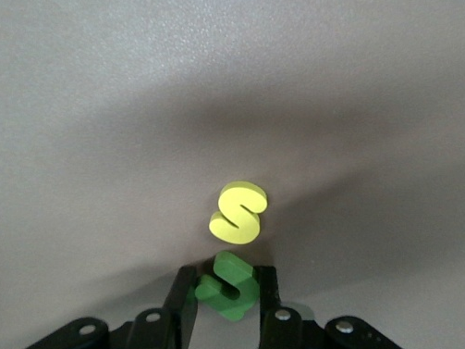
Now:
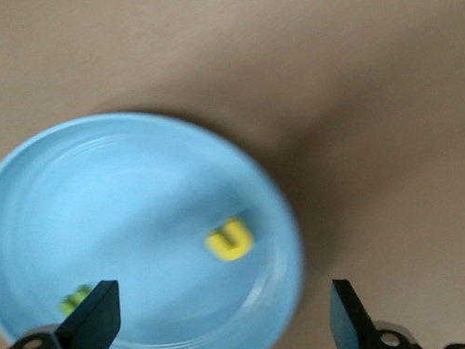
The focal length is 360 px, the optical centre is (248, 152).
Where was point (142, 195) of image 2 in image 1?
out of view
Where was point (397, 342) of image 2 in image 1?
on the gripper
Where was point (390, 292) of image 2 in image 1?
out of view
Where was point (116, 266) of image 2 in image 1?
out of view
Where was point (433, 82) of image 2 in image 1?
[138, 130]
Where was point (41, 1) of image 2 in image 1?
out of view
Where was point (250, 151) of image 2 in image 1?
out of view
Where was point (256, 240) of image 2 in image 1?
out of view
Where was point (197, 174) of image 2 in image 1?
out of view
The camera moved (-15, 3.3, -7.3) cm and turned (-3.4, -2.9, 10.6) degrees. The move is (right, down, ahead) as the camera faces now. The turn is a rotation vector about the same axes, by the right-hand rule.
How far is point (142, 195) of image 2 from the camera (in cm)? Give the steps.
In image 1: out of view, so can't triangulate
Depth by eye ≈ 22.4 cm
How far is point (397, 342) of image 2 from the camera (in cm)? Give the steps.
In image 1: it moves with the camera, so can't triangulate
Depth by eye ≈ 10.2 cm
